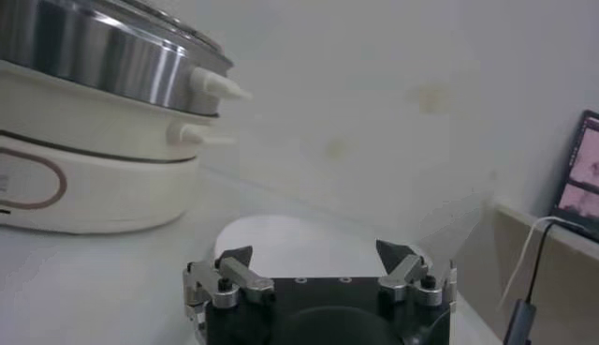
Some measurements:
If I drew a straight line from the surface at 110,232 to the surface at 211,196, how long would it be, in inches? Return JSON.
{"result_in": 9.2}
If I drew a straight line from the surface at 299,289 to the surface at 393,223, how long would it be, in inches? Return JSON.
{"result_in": 24.5}
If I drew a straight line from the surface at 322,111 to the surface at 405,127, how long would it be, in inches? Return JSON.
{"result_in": 7.6}
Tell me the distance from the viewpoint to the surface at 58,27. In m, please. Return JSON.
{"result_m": 0.242}
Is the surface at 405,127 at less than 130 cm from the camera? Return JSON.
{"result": true}
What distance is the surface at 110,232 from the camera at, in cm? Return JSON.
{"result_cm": 32.4}
